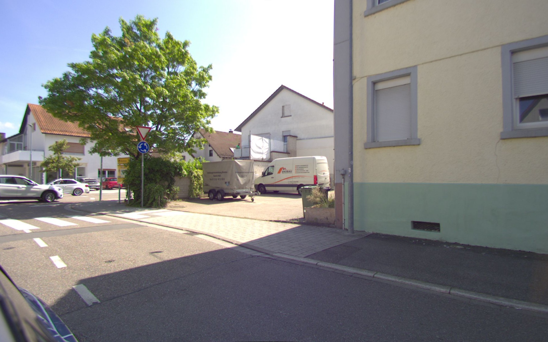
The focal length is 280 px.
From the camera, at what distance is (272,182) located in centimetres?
2081

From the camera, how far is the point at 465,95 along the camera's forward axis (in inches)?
233

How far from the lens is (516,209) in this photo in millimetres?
5352

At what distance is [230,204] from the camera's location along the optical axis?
15.6 metres

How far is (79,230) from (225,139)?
46.2 metres

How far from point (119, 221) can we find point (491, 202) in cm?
1086

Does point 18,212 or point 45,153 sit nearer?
point 18,212

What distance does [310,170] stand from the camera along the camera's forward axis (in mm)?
18812

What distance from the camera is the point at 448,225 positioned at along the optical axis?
19.9 feet

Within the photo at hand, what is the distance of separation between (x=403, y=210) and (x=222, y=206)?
9981mm

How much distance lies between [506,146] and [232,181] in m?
12.7

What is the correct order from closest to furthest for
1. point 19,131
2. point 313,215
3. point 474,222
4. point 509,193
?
1. point 509,193
2. point 474,222
3. point 313,215
4. point 19,131

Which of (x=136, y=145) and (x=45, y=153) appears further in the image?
(x=45, y=153)

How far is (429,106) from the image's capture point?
6.37 metres

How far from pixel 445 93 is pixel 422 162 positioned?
1519mm

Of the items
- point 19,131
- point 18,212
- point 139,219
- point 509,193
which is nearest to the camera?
point 509,193

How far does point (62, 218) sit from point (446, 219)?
41.1 ft

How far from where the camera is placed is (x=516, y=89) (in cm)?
545

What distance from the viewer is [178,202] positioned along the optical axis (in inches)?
672

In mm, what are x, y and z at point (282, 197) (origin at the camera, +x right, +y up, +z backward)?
(881, -1805, -18942)

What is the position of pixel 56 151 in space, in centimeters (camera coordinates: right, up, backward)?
(-2119, 181, -2825)

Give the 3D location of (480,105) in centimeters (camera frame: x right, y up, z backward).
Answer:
(427, 128, -577)

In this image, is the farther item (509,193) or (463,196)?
(463,196)
